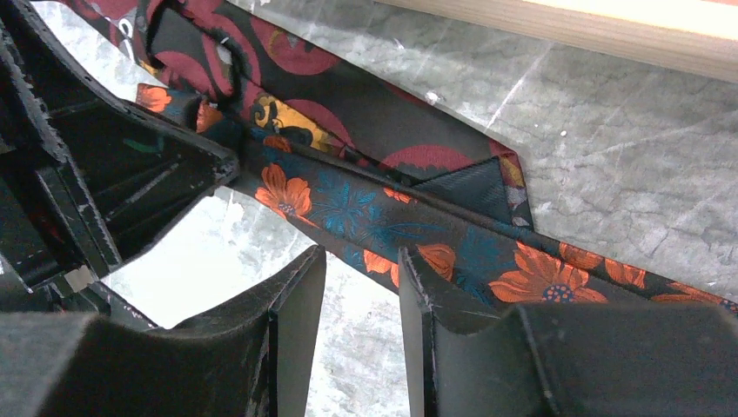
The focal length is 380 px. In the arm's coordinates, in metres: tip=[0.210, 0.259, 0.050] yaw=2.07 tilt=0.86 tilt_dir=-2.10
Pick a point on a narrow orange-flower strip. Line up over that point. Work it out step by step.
Narrow orange-flower strip: pixel (285, 195)
Going straight down, the gripper lands at: (388, 242)
Offset right in the picture ~ -0.060 m
Offset up in the picture ~ 0.018 m
Picture right, in the arm's axes = (cos(yaw), sin(yaw)) = (cos(2.07), sin(2.07)) = (-0.479, 0.878)
Picture up, in the arm's axes = (-sin(yaw), cos(yaw)) = (-0.878, -0.479)
Move = offset right * picture right + offset up * picture up = -0.060 * (-0.479, 0.878) + 0.018 * (-0.878, -0.479) = (0.013, -0.061) m
New position = tip + move = (0.210, 0.259) + (0.013, -0.061) = (0.223, 0.198) m
Distance to move = sqrt(0.013**2 + (-0.061)**2) = 0.062 m
Already lined up (within 0.02 m)? 0.062 >= 0.02, so no
